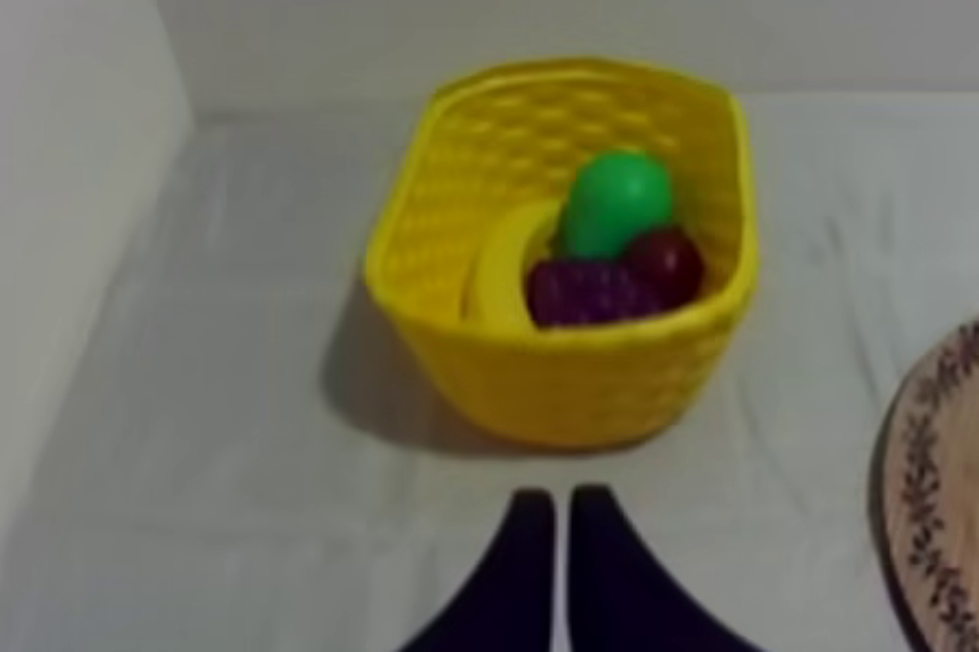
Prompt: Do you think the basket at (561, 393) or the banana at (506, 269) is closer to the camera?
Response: basket

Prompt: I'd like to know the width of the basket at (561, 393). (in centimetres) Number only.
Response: 18.7

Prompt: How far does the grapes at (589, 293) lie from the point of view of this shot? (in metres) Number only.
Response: 0.458

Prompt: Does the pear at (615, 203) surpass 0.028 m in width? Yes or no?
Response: yes

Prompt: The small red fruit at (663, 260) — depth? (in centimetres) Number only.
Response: 47.2

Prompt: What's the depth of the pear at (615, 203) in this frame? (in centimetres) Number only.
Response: 49.3

